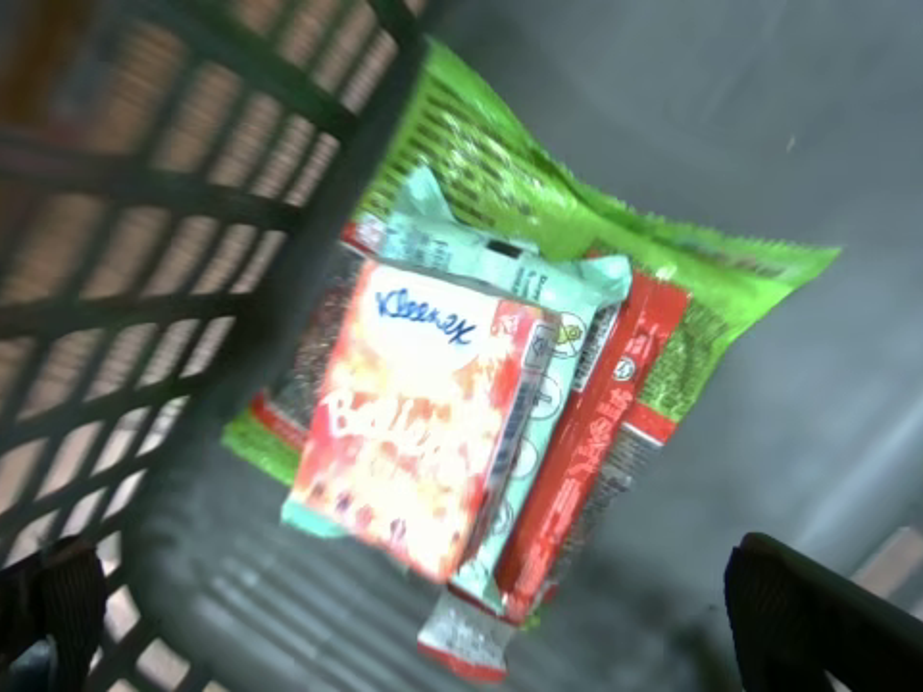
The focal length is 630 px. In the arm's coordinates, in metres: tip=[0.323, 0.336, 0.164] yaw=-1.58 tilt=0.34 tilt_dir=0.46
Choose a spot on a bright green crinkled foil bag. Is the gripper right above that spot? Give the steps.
Bright green crinkled foil bag: at (518, 195)
Spot straight below the gripper: (456, 438)
Error right in the picture: about 0.013 m
Error up in the picture: about 0.065 m
Picture right, in the arm's axes = (cos(yaw), sin(yaw)) = (cos(-1.58), sin(-1.58)) = (-0.009, -1.000)
Picture up, in the arm's axes = (-sin(yaw), cos(yaw)) = (1.000, -0.009)
Move = error right * picture right + error up * picture up = 0.013 * (-0.009, -1.000) + 0.065 * (1.000, -0.009) = (0.065, -0.014) m
Goal = tip + move = (0.323, 0.336) + (0.065, -0.014) = (0.388, 0.322) m
Distance to move = sqrt(0.065^2 + (-0.014)^2) = 0.066 m
Lined up (within 0.02 m)? 0.066 >= 0.02, so no
